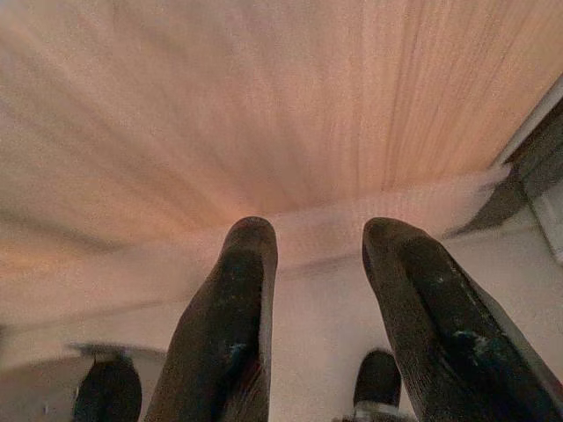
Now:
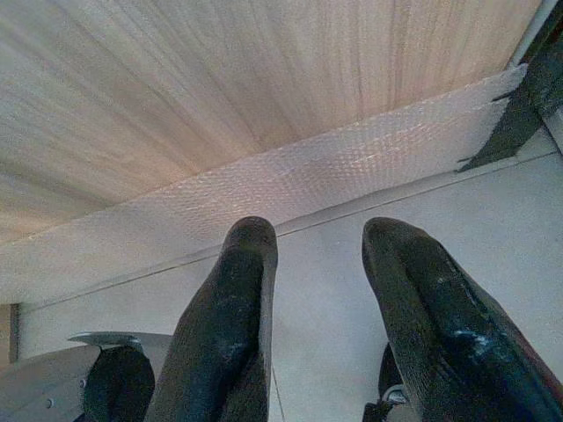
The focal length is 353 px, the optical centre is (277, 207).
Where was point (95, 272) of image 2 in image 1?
[85, 302]
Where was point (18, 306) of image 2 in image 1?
[4, 328]
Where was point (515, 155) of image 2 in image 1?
[502, 226]
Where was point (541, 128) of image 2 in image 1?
[525, 207]
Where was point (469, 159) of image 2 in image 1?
[458, 228]
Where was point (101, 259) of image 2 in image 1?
[93, 293]
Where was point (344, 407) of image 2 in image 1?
out of view
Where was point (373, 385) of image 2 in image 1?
out of view
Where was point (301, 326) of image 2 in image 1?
[283, 375]
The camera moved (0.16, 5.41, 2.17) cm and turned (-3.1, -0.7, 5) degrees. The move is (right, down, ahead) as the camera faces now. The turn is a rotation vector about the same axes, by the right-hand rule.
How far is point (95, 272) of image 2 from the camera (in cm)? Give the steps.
In image 1: (85, 302)
Lens distortion: small
With the camera's turn undone = (85, 302) rotated by (3.1, 0.7, -5) degrees = (101, 297)
Parallax in y = 297 - 272 = 25 px
Pixels from centre = 297 - 207 = 90 px
Depth = (focal length * move down - pixels from centre * move ahead) / parallax = (353 * 5.41 - 90 * 2.17) / 25 = (1909.73 - 195.3) / 25 = 1714.43 / 25 = 68.6 cm
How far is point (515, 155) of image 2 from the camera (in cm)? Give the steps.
In image 1: (502, 226)
Lens distortion: small
With the camera's turn undone = (502, 226) rotated by (3.1, 0.7, -5) degrees = (508, 187)
Parallax in y = 187 - 155 = 32 px
Pixels from centre = 187 - 207 = -20 px
Depth = (focal length * move down - pixels from centre * move ahead) / parallax = (353 * 5.41 - (-20) * 2.17) / 32 = (1909.73 - (-43.4)) / 32 = 1953.13 / 32 = 61.0 cm
